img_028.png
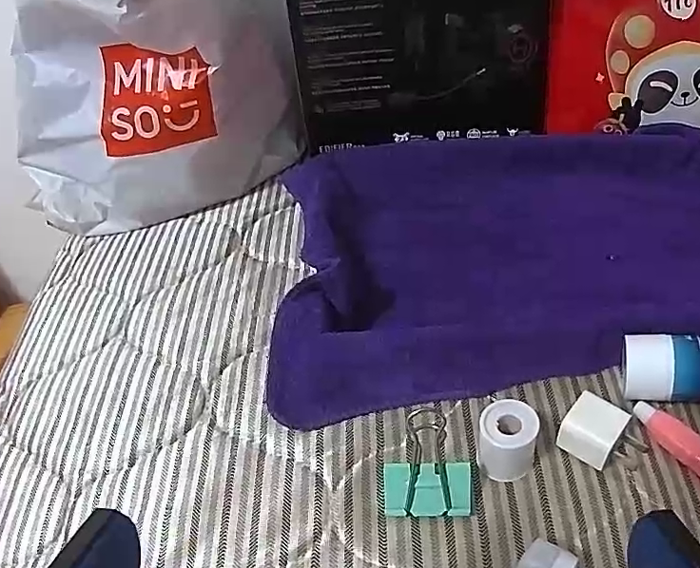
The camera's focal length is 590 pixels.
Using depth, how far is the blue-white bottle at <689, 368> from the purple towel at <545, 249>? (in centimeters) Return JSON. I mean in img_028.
{"result_cm": 14.6}
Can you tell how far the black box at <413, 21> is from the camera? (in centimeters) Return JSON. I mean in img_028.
{"result_cm": 42.7}
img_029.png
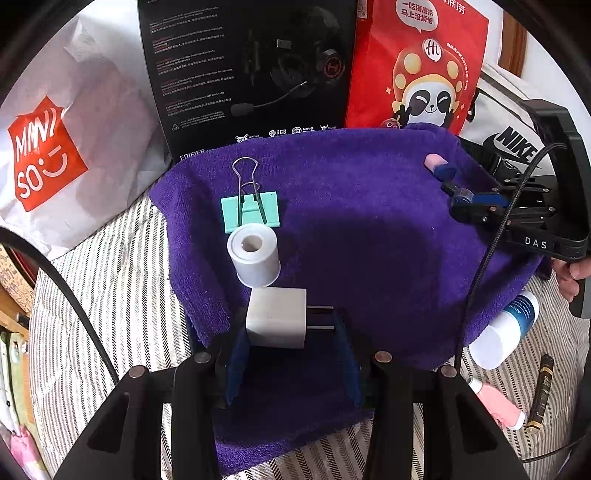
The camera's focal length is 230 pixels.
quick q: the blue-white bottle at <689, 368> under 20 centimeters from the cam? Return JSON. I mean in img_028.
{"result": false}
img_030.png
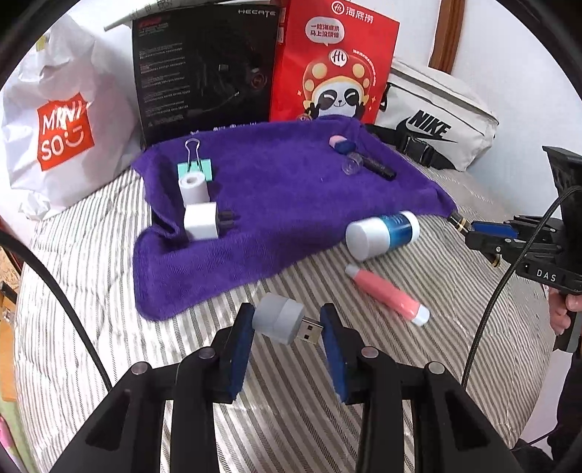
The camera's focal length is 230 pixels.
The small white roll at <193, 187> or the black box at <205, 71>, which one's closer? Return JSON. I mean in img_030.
{"result": "small white roll"}
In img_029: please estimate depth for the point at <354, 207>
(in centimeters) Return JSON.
{"result_cm": 18.2}
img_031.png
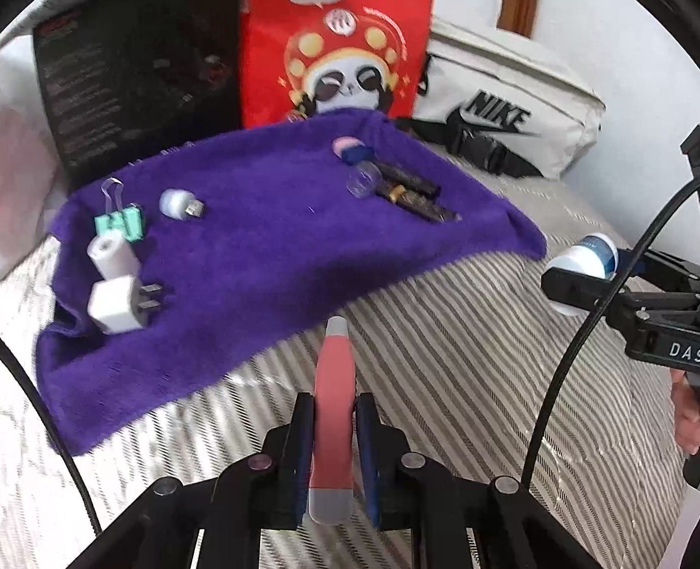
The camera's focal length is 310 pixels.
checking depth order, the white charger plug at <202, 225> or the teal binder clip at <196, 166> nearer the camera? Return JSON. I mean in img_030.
{"result": "white charger plug"}
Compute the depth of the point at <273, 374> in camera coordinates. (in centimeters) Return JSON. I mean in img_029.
{"result_cm": 11.2}
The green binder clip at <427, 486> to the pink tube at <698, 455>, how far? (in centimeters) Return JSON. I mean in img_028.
{"result_cm": 14.1}
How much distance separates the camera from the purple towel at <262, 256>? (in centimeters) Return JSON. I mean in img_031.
{"result_cm": 20.1}
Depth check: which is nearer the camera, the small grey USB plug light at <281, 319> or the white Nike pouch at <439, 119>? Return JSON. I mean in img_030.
{"result": "small grey USB plug light"}
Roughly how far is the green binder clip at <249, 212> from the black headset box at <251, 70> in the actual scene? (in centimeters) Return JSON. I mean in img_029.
{"result_cm": 14.5}
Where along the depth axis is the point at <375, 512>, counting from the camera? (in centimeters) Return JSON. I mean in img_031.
{"result_cm": 5.9}
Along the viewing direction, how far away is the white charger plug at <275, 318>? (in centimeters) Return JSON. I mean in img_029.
{"result_cm": 10.3}
